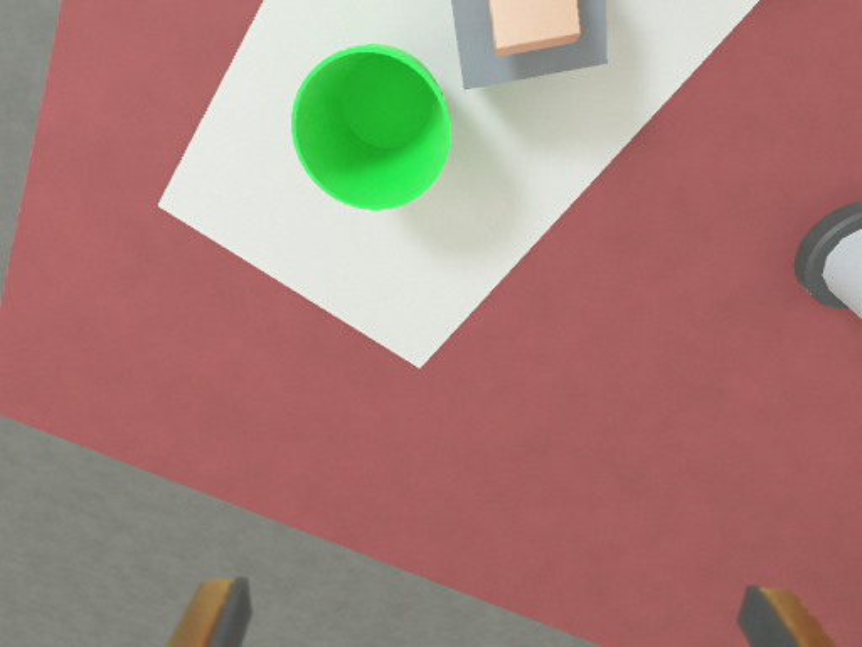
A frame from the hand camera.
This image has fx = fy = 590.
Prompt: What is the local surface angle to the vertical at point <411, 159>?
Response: Roughly 9 deg

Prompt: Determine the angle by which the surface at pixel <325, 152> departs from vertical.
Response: Roughly 7 deg

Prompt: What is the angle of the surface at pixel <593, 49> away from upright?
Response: Roughly 90 deg

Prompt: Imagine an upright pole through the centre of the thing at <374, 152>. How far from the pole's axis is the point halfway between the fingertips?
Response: Roughly 0.06m

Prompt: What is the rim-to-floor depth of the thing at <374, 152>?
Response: Roughly 0.09m

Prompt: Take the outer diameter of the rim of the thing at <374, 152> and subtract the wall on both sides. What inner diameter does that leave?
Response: Roughly 0.09m

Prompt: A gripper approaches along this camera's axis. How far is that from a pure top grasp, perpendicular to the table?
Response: Roughly 32 deg

